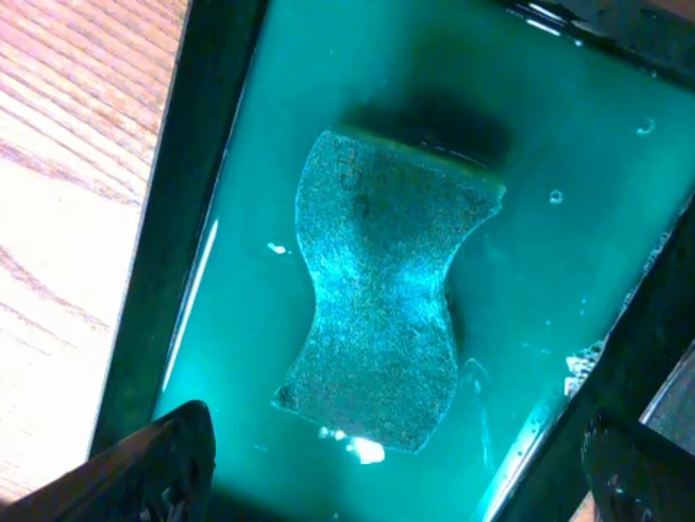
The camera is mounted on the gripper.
For alignment with the small rectangular green tray at (164, 218), the direction of travel is left.
The side offset from the fingertips to the cloth at (388, 290) works out to 0.3cm left.
From the lens, the small rectangular green tray at (164, 218) is about 16.8cm away.
The depth of the cloth at (388, 290) is 17.2cm.
